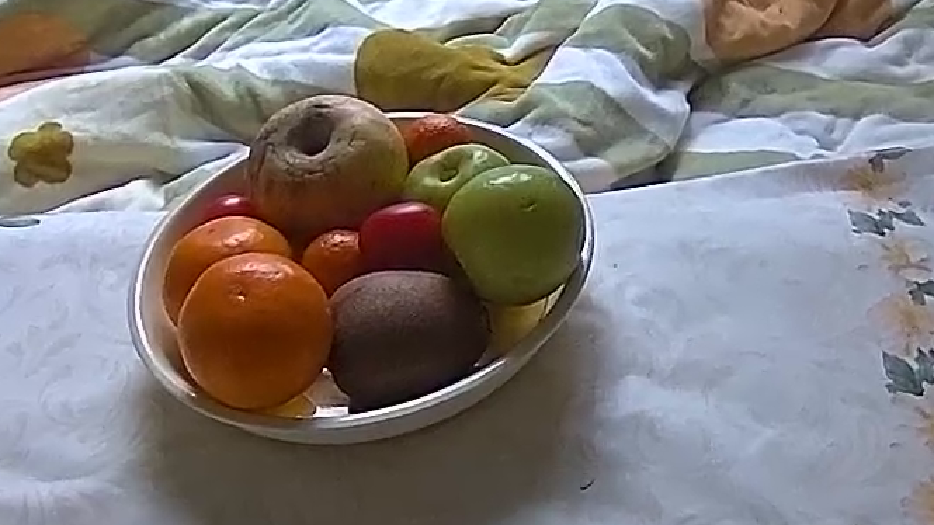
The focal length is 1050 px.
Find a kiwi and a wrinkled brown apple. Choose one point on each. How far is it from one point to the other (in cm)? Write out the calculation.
Kiwi: at (410, 333), depth ≈ 38.4 cm
Wrinkled brown apple: at (325, 162), depth ≈ 42.4 cm
Offset across the image ≈ 8.8 cm
Depth offset = 42.4 − 38.4 = 4.0 cm
Distance = √(offset across the image² + depth offset²) = √(8.8² + 4.0²) = 9.7 cm
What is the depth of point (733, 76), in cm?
92.5
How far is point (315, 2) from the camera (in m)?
0.933
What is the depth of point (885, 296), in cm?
44.9
